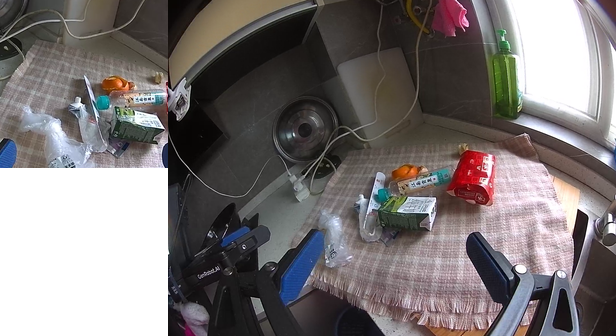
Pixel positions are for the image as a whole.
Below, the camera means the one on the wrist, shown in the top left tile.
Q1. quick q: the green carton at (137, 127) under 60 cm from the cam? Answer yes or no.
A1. Yes.

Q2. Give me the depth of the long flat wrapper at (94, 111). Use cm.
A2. 37.3 cm.

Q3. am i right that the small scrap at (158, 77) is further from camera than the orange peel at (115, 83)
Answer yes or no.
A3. Yes.

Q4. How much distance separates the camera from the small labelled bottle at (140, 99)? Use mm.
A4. 408 mm.

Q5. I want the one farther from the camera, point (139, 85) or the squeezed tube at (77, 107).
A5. Point (139, 85).

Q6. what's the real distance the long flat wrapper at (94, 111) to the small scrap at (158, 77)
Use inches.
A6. 11.8 in.

